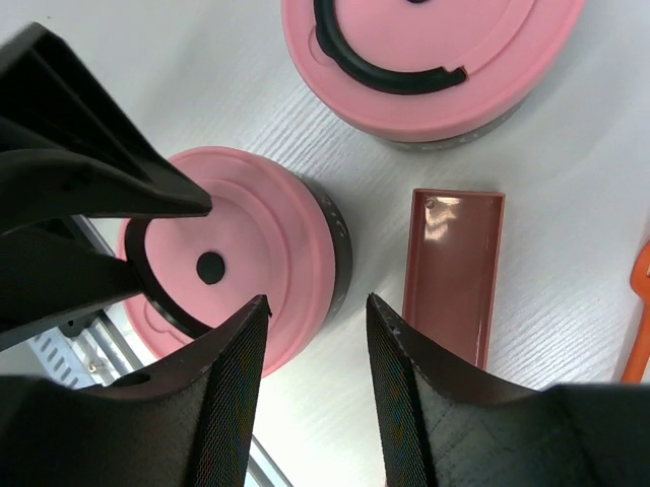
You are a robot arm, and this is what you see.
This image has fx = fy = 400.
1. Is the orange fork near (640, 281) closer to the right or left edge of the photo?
right
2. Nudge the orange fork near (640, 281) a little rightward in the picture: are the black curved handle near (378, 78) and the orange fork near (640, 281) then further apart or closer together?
further apart
